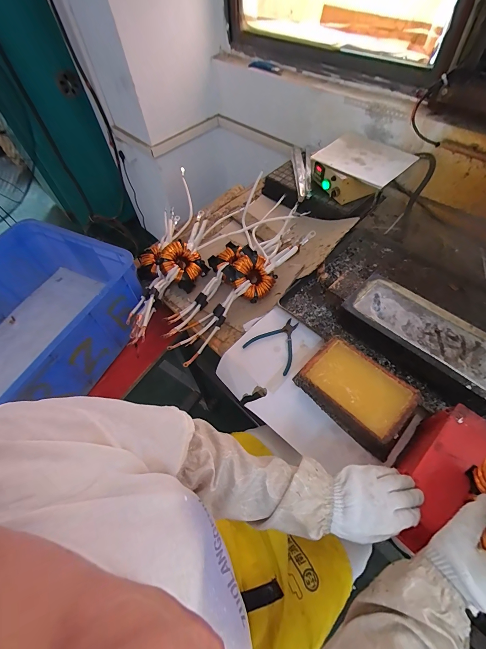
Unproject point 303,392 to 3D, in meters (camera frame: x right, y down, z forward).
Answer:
(0.131, 0.149, 0.646)

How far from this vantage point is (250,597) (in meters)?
0.43

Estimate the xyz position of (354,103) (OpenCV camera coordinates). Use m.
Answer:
(0.365, -0.724, 0.965)

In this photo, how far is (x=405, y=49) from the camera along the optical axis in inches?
33.37

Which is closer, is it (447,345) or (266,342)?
(447,345)

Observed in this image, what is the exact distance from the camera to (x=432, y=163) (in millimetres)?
862

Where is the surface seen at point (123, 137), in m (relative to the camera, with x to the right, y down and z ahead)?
(-0.559, -0.876, 1.389)

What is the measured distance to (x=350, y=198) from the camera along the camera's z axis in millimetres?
915

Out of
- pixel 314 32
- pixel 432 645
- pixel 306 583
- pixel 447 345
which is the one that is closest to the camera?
pixel 432 645

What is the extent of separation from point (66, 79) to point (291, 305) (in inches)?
71.70

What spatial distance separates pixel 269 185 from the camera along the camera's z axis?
1.09m

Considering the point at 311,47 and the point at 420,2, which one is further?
the point at 311,47

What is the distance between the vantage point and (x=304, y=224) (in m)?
0.91

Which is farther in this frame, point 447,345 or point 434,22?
point 434,22

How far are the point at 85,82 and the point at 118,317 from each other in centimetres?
117.0

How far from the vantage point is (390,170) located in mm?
842

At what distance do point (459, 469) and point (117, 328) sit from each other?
2.554 ft

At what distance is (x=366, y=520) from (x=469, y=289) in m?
0.66

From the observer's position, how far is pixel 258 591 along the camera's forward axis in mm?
438

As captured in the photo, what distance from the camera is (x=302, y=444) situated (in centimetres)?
59.3

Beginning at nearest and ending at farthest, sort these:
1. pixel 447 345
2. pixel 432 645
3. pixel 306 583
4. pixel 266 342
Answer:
pixel 432 645 < pixel 306 583 < pixel 447 345 < pixel 266 342

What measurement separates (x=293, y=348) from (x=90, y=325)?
48.3cm

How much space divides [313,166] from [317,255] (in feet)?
1.20
